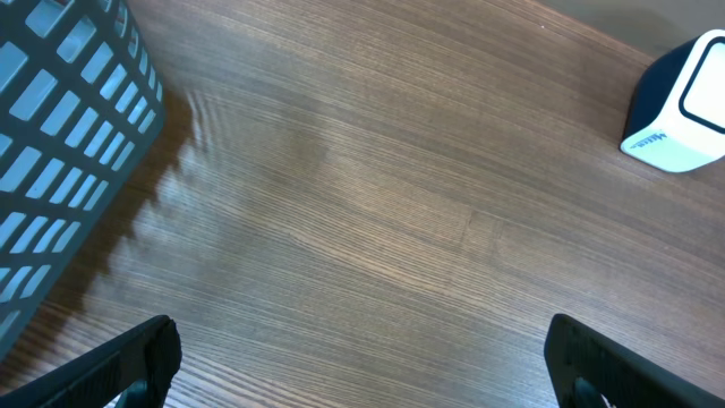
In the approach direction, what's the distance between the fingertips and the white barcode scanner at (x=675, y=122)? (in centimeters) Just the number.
30.0
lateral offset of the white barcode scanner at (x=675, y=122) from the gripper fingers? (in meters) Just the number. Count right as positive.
0.319
